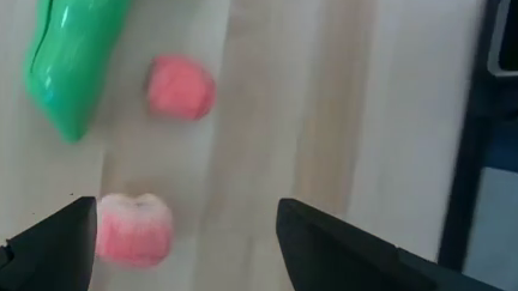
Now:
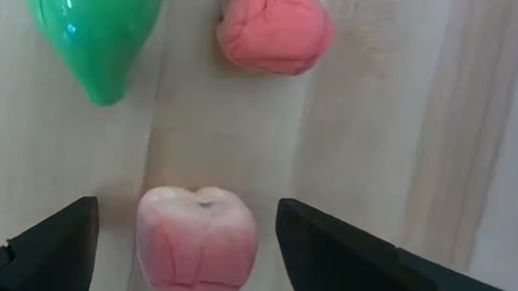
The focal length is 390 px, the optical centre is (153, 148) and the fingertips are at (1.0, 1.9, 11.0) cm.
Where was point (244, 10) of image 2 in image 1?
[159, 82]
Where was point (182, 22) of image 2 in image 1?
[124, 86]
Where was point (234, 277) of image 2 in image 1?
[159, 251]
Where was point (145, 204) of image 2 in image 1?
[101, 205]
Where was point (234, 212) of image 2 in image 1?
[157, 209]
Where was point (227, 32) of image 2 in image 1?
[151, 95]
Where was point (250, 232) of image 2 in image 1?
[168, 222]
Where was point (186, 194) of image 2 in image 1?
[128, 198]
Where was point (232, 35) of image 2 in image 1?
[153, 96]
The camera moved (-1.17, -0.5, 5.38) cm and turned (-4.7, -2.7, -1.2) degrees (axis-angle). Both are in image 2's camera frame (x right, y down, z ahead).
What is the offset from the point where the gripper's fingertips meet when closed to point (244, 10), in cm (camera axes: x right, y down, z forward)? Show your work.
Match in image 1: (159, 82)
Lens distortion: small
With the camera's turn undone = (159, 82) rotated by (4.7, 2.7, 1.2) degrees = (179, 49)
Parallax in x = 179 − 244 = -65 px
Pixels from centre = 179 − 153 = 26 px
Depth = (focal length × move right − pixels from centre × move ahead) / parallax = (390 × (-1.17) − 26 × 5.38) / (-65) = (-456.3 − 139.88) / (-65) = -596.18 / (-65) = 9.2 cm
Right of the camera = (x − centre x) × depth / focal length = (244 − 153) × 9.2 / 390 = 2.1 cm
Down from the camera = (y − centre y) × depth / focal length = (10 − 148) × 9.2 / 390 = -3.3 cm
Offset = (right, down, depth) − fingertips = (2.1, -3.3, 9.2) − (1.0, 1.9, 11.0) = (1.1, -5.2, -1.8) cm
Between the fingers? no
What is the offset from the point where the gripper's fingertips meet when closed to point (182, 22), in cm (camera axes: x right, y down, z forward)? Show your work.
Match in image 1: (124, 86)
Lens distortion: small
With the camera's turn undone = (124, 86) rotated by (4.7, 2.7, 1.2) degrees = (144, 52)
Parallax in x = 144 − 182 = -38 px
Pixels from centre = 144 − 153 = -9 px
Depth = (focal length × move right − pixels from centre × move ahead) / parallax = (390 × (-1.17) − (-9) × 5.38) / (-38) = (-456.3 − (-48.42)) / (-38) = -407.88 / (-38) = 10.7 cm
Right of the camera = (x − centre x) × depth / focal length = (182 − 153) × 10.7 / 390 = 0.8 cm
Down from the camera = (y − centre y) × depth / focal length = (22 − 148) × 10.7 / 390 = -3.5 cm
Offset = (right, down, depth) − fingertips = (0.8, -3.5, 10.7) − (1.0, 1.9, 11.0) = (-0.2, -5.4, -0.3) cm
Between the fingers? no
